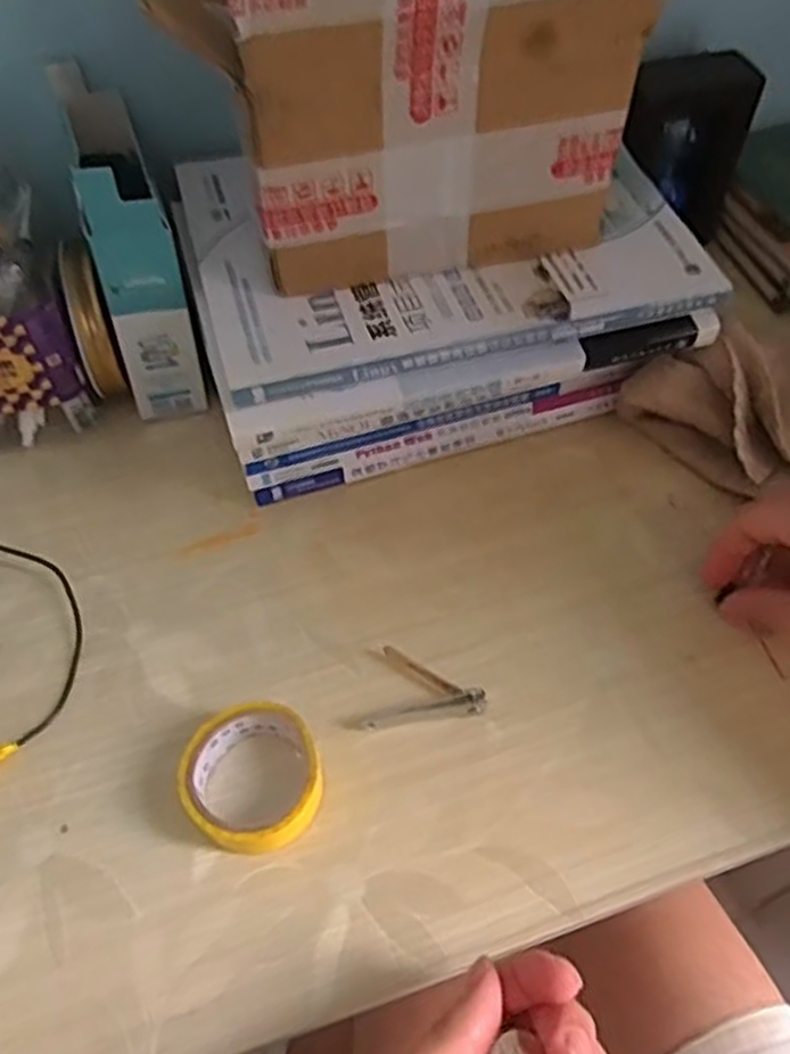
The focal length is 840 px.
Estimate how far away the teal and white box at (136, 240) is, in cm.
47.6
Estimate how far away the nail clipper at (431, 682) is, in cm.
40.1
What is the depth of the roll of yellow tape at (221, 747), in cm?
37.2
